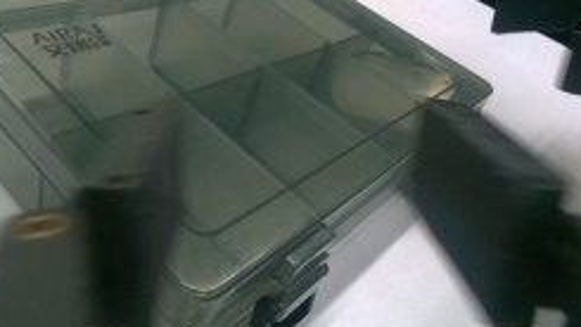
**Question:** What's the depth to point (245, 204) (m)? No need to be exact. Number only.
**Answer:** 0.14

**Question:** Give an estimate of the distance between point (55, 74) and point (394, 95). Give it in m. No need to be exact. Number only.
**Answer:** 0.14

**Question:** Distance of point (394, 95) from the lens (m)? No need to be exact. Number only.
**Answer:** 0.23

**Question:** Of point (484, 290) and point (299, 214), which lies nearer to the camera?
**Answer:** point (484, 290)

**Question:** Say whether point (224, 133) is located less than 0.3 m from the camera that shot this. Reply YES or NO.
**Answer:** YES

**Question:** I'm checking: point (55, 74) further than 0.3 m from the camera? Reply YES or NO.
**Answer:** NO

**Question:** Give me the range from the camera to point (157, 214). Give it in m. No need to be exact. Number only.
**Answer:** 0.08

